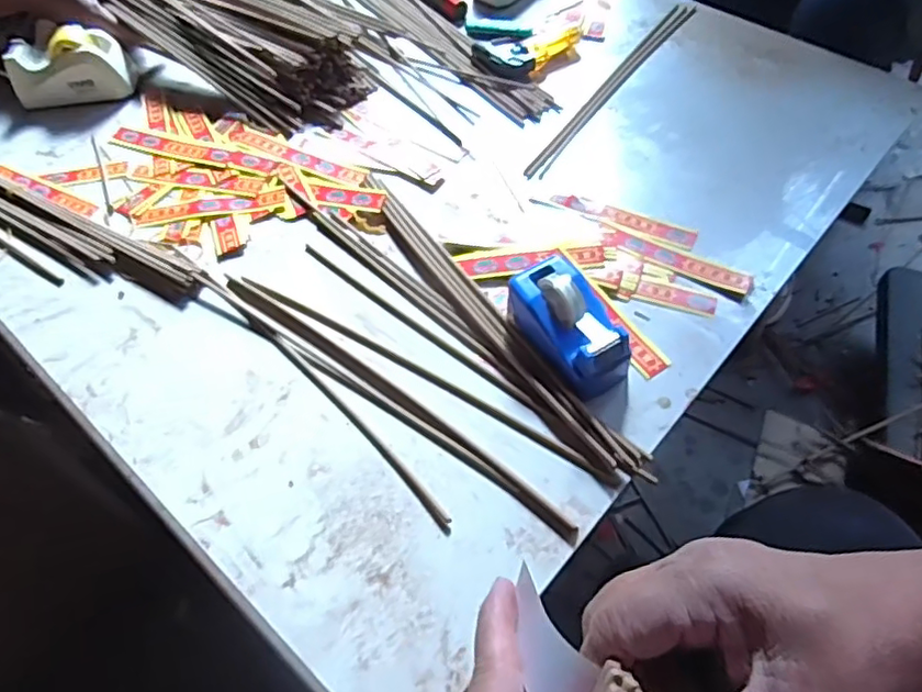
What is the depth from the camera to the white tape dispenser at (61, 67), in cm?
70.7
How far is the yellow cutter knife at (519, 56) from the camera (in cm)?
73.5
